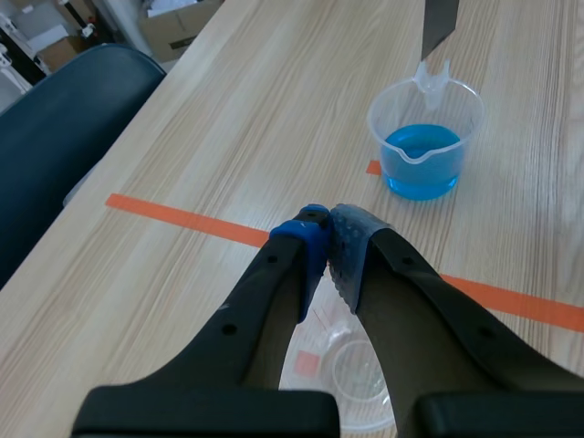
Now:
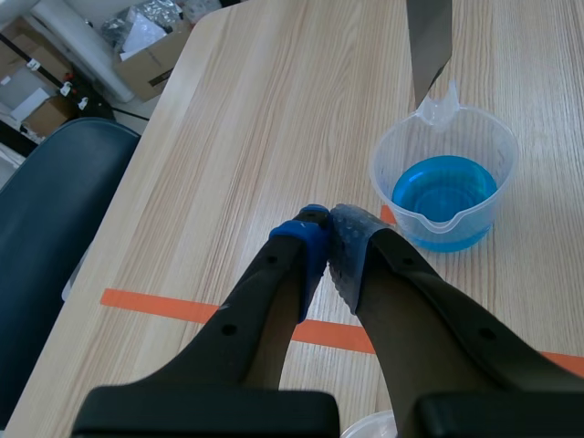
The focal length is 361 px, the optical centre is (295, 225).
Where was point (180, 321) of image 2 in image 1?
[178, 226]
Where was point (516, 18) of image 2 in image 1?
[513, 36]
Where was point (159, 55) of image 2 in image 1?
[185, 20]
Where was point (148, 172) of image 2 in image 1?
[169, 104]
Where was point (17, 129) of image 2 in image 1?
[31, 58]
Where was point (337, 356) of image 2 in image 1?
hidden
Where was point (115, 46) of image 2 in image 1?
[144, 1]
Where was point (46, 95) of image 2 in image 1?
[66, 33]
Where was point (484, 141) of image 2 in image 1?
[462, 112]
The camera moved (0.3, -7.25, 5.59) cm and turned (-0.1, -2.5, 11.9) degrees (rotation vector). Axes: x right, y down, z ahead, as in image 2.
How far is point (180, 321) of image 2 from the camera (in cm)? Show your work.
Same point in image 1: (178, 226)
Lens distortion: small
Without the rotation = (178, 226) rotated by (0.1, 2.5, -11.9) degrees = (198, 248)
Parallax in y = 248 − 321 = -73 px
Pixels from centre = 248 − 225 = 23 px
Depth = (focal length × move down − pixels from centre × move ahead) ÷ parallax = (361 × (-7.25) − 23 × 5.59) ÷ (-73) = (-2617.25 − 128.57) ÷ (-73) = -2745.82 ÷ (-73) = 37.6 cm
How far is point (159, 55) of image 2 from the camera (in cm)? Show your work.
Same point in image 1: (185, 20)
Lens distortion: small
Without the rotation = (185, 20) rotated by (0.1, 2.5, -11.9) degrees = (163, 47)
Parallax in y = 47 − 55 = -8 px, too small to triangulate
Depth by eye ≈ 195.0 cm
